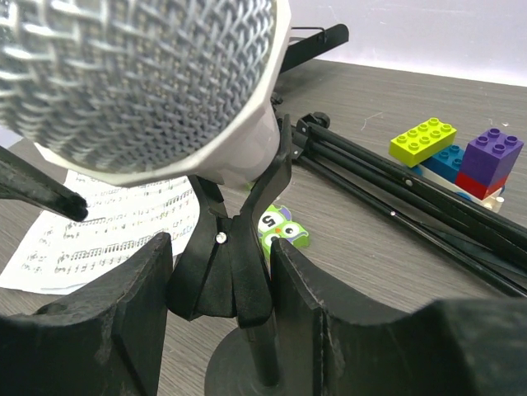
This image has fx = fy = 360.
quick check: the small green owl tile at [275, 226] left or right of the tool tip
right
How far across, left or right, is the white microphone at [183, 120] from the jaws? Answer in metres. Number only. Use signs: + is right.
-0.006
How far forward until the jaws are level with the small green owl tile at [275, 226]? Answer in metres. Number only.
0.147
What depth would a depth sensor at the camera report for the white microphone at [183, 120]? Answer in metres. Number only.
0.073
